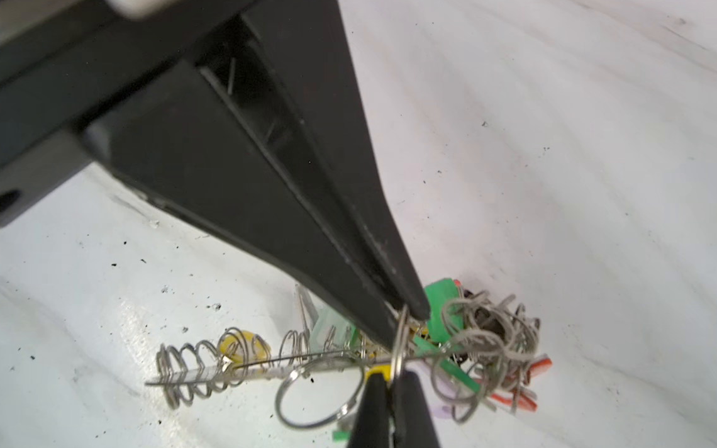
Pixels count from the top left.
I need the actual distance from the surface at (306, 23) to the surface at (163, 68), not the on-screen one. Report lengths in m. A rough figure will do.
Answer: 0.03
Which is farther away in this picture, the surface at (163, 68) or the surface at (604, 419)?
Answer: surface at (604, 419)
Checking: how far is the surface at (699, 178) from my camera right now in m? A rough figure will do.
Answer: 0.30
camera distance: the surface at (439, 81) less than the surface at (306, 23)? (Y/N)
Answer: N
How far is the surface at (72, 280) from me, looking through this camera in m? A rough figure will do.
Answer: 0.31
